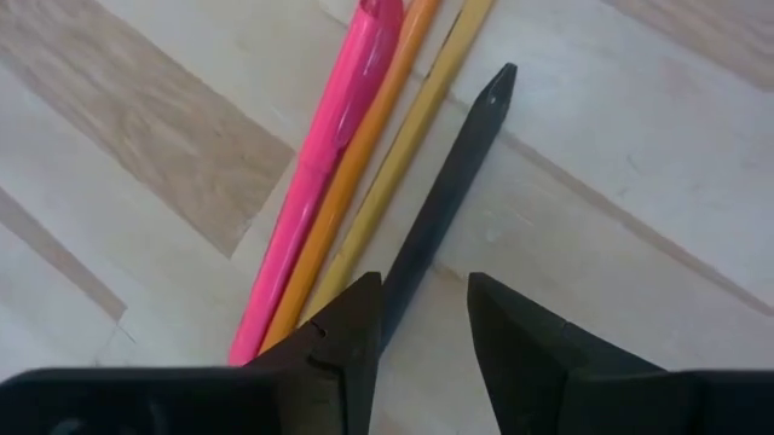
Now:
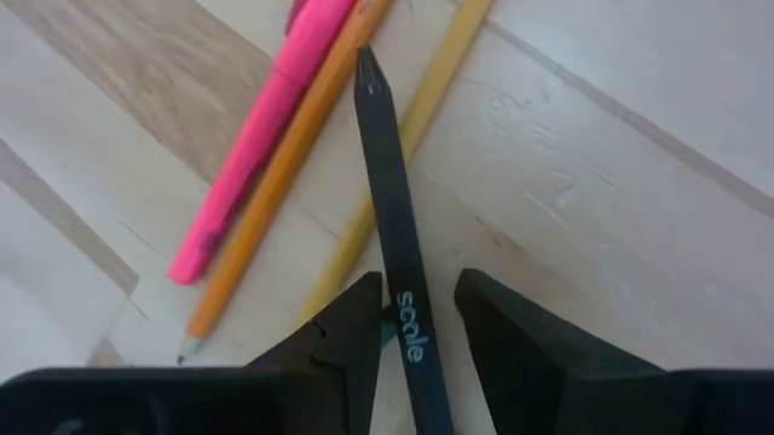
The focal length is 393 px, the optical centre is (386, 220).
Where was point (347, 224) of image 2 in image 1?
hidden
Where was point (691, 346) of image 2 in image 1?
hidden
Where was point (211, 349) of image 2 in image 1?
hidden
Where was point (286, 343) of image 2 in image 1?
on the gripper
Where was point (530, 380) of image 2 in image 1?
on the gripper
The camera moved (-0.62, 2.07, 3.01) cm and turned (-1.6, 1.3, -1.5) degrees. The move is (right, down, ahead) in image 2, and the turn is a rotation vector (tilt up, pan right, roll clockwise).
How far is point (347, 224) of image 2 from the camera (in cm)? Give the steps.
Same point in image 1: hidden, so can't triangulate
Depth ≈ 10.1 cm
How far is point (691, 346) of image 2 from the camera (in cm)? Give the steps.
Same point in image 1: hidden, so can't triangulate
Depth ≈ 8.6 cm
